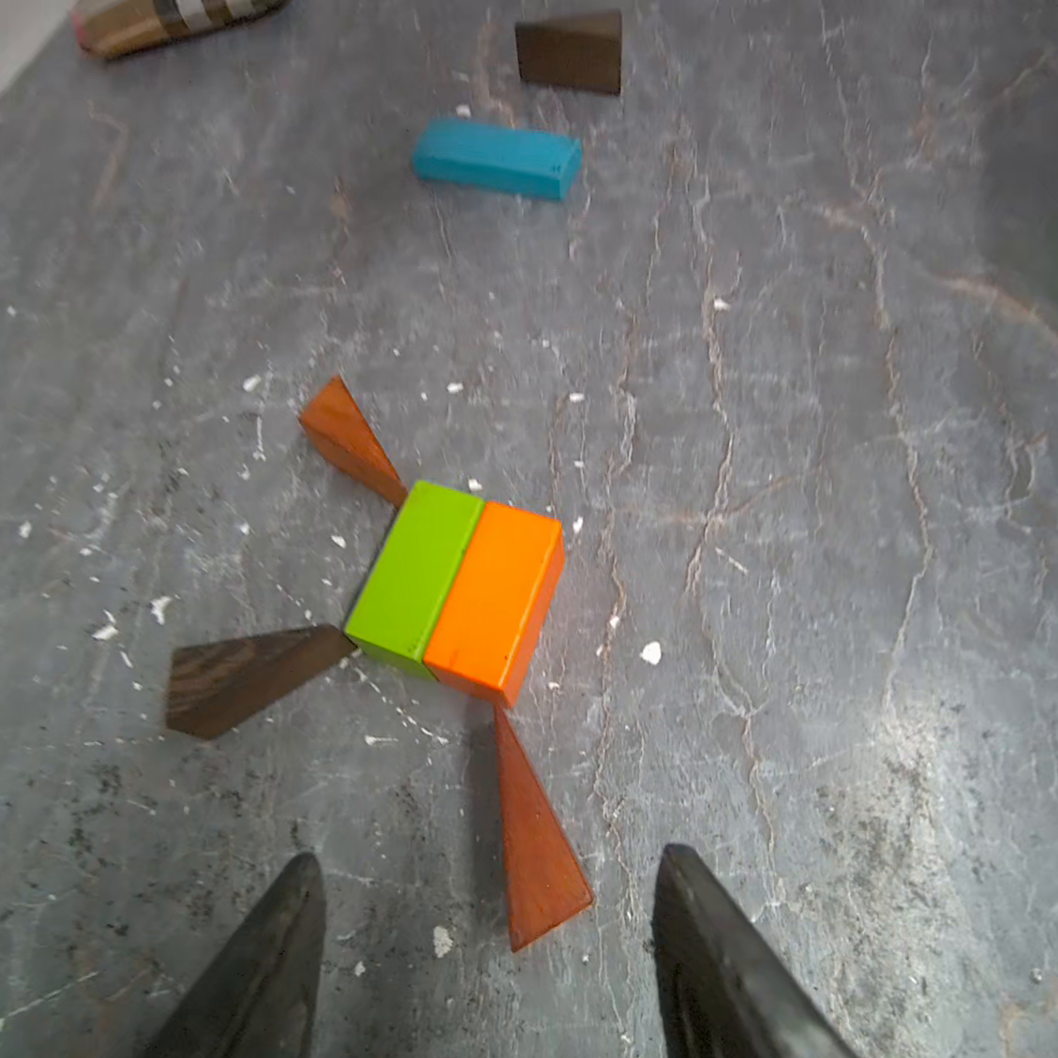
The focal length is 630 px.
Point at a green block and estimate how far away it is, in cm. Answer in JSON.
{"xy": [398, 606], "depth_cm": 21.7}
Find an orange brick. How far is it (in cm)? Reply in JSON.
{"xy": [485, 634], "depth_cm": 20.8}
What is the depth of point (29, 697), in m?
0.257
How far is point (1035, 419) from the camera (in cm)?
24.0
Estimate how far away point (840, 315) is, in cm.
27.4
